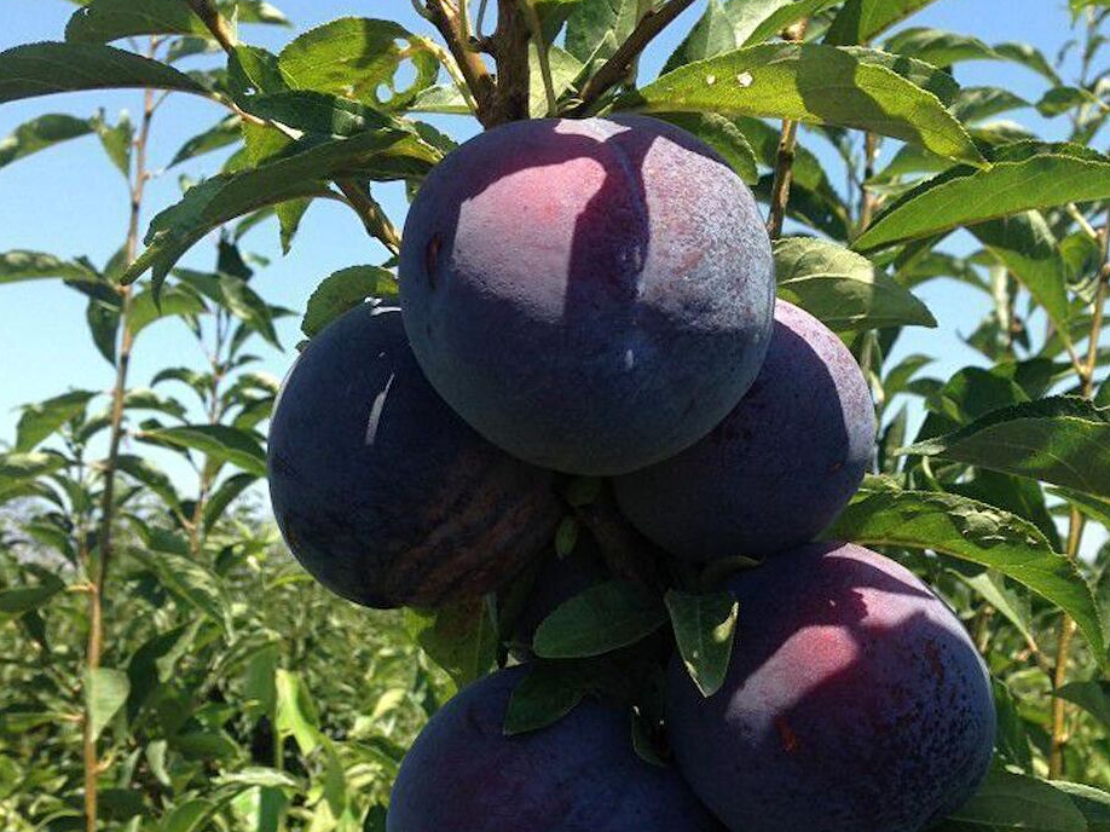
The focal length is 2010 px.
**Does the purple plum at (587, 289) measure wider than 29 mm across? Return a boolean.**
true

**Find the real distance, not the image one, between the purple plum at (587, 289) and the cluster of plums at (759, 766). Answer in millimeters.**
My estimate is 95 mm.

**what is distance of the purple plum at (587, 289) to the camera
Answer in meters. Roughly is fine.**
It's roughly 0.35 m from the lens.

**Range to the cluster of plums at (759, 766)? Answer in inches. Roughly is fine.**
Maybe 15 in.

